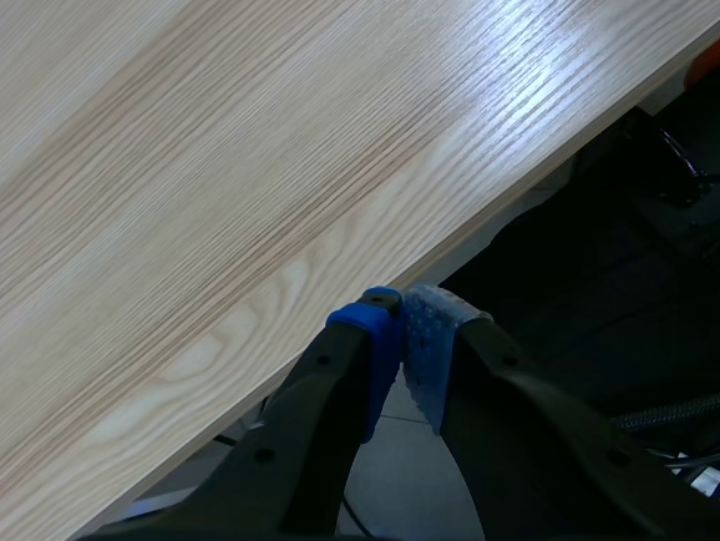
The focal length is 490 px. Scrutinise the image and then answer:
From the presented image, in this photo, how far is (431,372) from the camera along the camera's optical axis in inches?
4.34

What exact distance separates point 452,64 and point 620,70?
0.064 m

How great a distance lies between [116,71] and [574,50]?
0.240 meters

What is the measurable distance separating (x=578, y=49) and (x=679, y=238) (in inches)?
9.40

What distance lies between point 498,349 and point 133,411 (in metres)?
0.189

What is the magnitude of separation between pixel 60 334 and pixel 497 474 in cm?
24.0

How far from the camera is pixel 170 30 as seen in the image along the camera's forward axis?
272 mm

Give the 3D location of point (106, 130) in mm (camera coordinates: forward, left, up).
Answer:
(271, 139, 77)

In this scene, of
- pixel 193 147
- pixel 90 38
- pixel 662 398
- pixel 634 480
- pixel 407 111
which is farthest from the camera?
pixel 662 398

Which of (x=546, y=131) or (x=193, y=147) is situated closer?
(x=546, y=131)

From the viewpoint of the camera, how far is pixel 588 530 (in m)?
0.062

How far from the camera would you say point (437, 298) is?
0.113 metres

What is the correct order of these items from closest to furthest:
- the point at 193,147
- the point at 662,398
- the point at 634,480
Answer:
the point at 634,480 < the point at 193,147 < the point at 662,398

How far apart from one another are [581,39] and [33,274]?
0.943 feet

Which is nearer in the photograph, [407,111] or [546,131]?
[546,131]

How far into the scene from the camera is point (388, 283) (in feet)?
0.631

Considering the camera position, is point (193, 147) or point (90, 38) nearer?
point (193, 147)

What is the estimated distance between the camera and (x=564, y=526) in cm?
6.7

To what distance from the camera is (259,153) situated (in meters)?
0.230

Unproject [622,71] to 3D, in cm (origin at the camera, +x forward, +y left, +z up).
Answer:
(18.1, -9.7, 7.3)

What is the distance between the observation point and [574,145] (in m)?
0.185

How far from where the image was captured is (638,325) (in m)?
0.358

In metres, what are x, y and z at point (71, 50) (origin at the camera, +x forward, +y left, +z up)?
(0.300, 0.174, 0.133)
